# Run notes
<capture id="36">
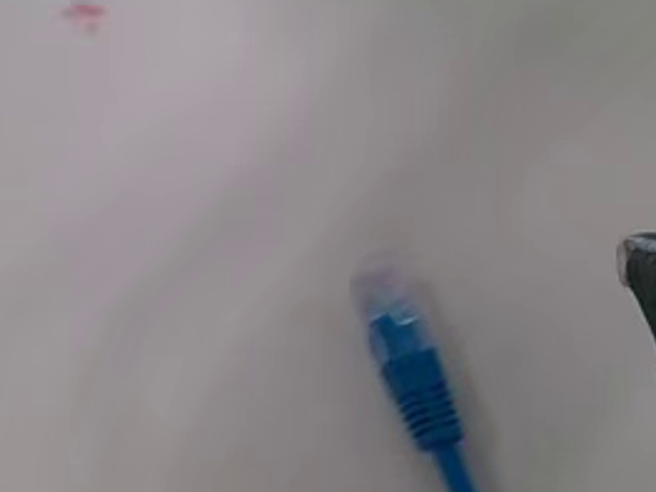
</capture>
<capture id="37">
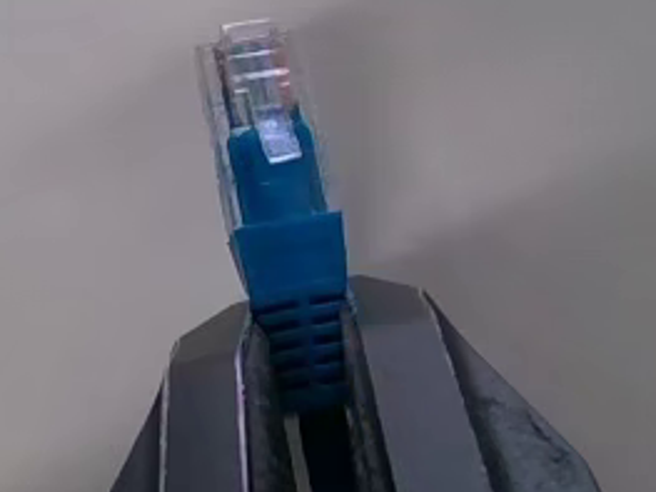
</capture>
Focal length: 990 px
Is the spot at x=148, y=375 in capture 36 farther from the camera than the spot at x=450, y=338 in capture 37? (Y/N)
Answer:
Y.
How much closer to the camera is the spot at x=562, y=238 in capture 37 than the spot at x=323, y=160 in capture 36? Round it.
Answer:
4 in.
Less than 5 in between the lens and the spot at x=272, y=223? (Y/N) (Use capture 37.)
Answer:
Y.
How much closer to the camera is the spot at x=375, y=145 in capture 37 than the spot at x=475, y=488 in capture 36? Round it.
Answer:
3 in.
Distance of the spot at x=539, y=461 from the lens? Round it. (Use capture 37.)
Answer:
Around 3 in.
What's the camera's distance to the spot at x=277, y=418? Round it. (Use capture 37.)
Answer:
Around 3 in.
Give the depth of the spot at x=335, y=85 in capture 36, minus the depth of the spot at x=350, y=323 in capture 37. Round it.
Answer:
6 in.
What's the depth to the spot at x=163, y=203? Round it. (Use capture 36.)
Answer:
Around 9 in.
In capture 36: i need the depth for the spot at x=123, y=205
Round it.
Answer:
Around 9 in.
